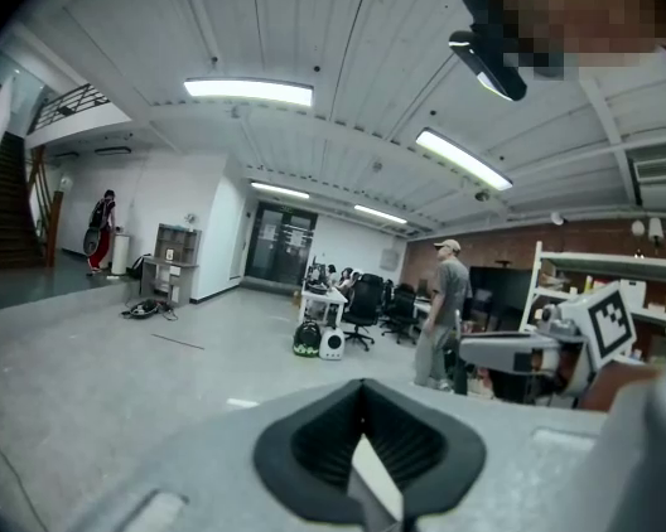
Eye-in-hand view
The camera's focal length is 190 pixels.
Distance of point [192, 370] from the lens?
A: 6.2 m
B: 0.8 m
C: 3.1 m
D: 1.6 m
D
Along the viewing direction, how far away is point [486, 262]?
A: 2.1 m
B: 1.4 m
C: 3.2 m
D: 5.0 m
C
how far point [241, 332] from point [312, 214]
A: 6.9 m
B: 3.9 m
B
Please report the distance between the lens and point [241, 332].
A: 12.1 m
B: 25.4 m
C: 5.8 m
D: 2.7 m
D
